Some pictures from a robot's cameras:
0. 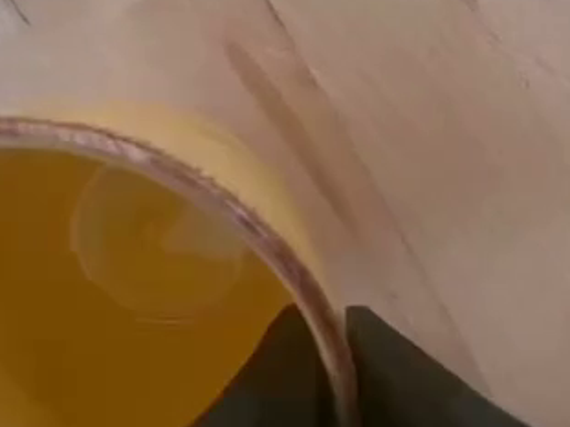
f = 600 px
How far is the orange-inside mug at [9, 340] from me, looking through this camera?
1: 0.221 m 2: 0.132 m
2
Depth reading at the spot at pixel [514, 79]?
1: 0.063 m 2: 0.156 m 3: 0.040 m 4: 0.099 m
2
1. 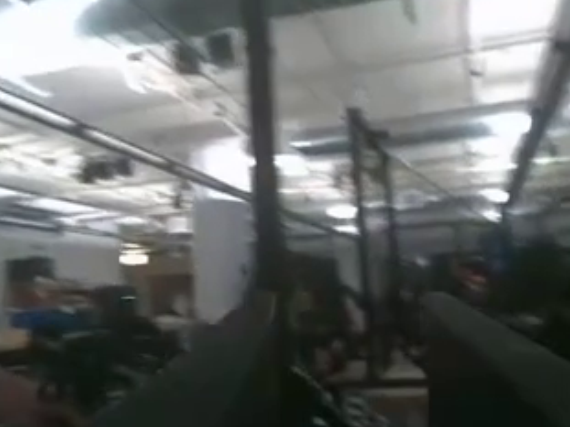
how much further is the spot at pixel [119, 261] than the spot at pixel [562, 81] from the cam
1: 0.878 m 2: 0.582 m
1
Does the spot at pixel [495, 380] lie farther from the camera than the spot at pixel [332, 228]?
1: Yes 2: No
2
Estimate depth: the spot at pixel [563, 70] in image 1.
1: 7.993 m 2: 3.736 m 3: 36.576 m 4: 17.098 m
2
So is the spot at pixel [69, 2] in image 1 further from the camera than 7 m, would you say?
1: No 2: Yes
1
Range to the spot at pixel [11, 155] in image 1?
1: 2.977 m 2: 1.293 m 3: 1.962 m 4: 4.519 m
4
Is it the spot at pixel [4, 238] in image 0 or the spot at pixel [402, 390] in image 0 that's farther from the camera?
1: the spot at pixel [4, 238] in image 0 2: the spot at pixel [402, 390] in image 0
1
